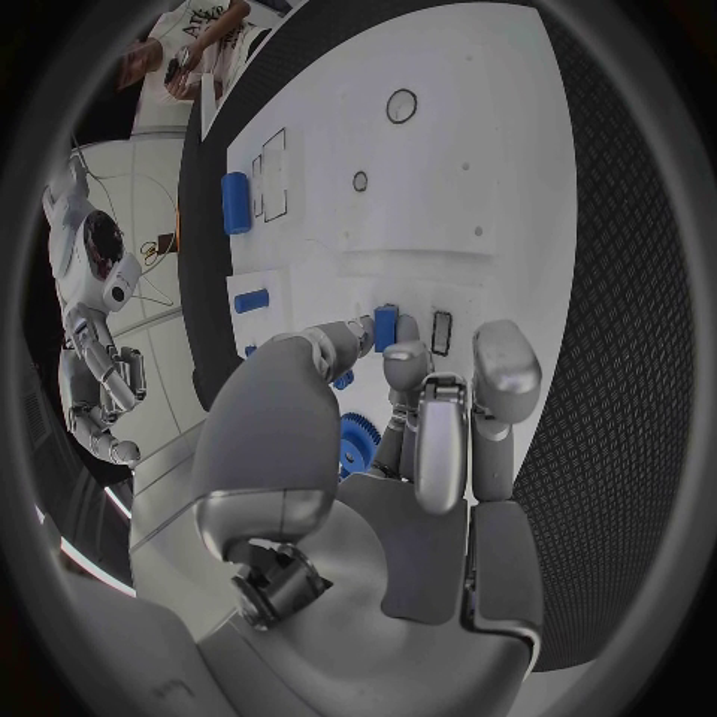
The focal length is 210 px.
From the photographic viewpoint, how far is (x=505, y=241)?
8.6cm

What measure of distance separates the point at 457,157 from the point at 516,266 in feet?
0.189

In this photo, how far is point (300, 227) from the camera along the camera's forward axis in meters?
0.163

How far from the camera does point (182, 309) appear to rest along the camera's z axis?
2.224 feet

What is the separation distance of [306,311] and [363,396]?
0.268ft

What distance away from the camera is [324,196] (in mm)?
140

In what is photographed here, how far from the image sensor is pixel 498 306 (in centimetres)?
9.8

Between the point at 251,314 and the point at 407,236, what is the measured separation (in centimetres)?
19.7

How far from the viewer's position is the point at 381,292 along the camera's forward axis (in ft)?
0.434

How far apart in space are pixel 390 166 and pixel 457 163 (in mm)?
41

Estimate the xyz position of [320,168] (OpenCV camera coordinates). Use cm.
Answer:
(-3.3, -12.4, 13.5)

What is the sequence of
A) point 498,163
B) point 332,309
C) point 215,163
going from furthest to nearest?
1. point 215,163
2. point 332,309
3. point 498,163

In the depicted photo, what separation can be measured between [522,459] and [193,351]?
99.0 centimetres

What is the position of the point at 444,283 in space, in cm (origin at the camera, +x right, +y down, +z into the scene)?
(4.9, -3.6, 11.0)

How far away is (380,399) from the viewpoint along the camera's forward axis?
0.164 metres

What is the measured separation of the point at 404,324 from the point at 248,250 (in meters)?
0.215

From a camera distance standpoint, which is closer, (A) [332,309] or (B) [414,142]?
(B) [414,142]

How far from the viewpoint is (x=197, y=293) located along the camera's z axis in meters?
0.439

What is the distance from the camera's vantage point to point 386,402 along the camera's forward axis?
0.531 ft

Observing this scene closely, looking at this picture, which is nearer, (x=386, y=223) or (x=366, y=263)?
(x=386, y=223)

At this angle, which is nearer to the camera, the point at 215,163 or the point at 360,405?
the point at 360,405

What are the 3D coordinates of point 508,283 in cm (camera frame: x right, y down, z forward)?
(8.2, -3.4, 9.2)

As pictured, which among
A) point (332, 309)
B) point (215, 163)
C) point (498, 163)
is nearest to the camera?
point (498, 163)
